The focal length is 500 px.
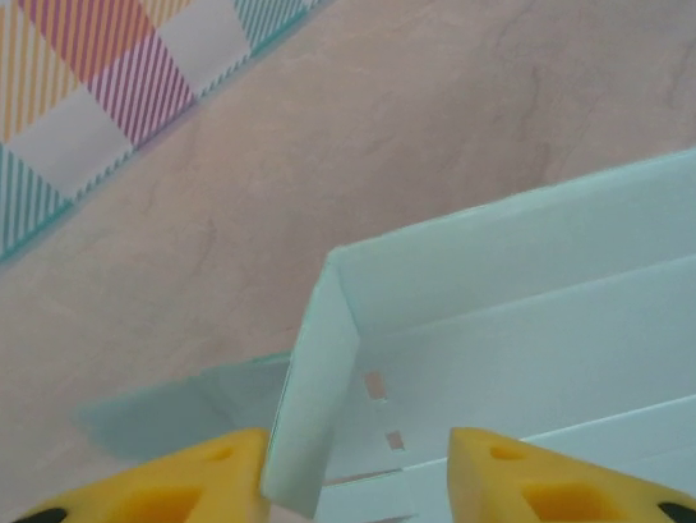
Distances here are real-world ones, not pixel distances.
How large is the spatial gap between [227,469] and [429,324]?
7.2cm

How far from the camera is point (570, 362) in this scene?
0.154m

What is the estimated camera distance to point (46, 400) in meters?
0.416

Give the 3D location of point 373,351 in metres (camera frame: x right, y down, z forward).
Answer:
(0.007, 0.024, 0.136)

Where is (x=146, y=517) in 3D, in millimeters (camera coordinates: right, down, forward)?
(-29, 37, 72)

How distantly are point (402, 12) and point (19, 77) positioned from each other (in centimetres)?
38.5

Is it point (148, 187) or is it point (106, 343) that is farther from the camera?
point (148, 187)

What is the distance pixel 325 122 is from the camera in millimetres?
505

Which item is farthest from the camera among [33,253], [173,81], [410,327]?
[173,81]

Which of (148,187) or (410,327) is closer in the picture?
(410,327)

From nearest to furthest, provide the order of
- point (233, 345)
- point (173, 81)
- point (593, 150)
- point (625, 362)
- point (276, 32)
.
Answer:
1. point (625, 362)
2. point (233, 345)
3. point (593, 150)
4. point (173, 81)
5. point (276, 32)

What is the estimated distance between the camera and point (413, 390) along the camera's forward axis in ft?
0.498

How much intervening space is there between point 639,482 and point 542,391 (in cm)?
9.9

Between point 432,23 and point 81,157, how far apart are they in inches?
15.54

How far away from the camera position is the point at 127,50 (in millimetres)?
478

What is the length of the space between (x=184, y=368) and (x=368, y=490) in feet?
0.826

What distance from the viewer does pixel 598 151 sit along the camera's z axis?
1.451 feet

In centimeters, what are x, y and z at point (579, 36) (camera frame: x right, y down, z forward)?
(23.6, -22.9, 50.5)

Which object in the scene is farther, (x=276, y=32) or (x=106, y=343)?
(x=276, y=32)

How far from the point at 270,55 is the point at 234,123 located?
0.327ft

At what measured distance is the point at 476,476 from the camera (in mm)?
73

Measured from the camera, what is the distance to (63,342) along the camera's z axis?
439 mm

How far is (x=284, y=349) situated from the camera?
404mm
